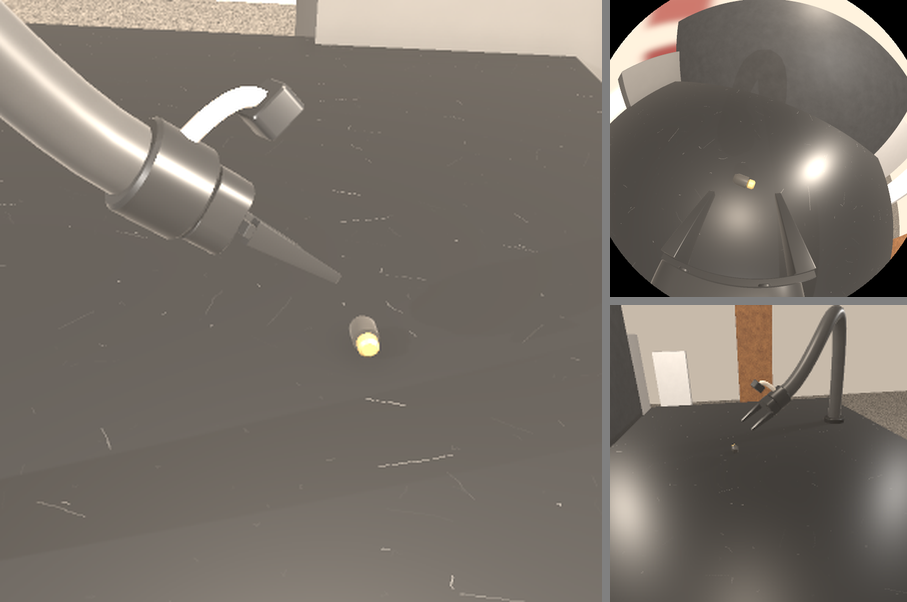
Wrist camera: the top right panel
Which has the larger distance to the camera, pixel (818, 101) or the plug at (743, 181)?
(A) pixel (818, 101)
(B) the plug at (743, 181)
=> A
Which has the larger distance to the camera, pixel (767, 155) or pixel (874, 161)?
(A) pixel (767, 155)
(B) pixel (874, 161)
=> B
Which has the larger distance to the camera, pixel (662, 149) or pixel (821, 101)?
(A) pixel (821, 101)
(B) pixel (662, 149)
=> A
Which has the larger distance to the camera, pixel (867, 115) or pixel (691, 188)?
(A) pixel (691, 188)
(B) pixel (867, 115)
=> B
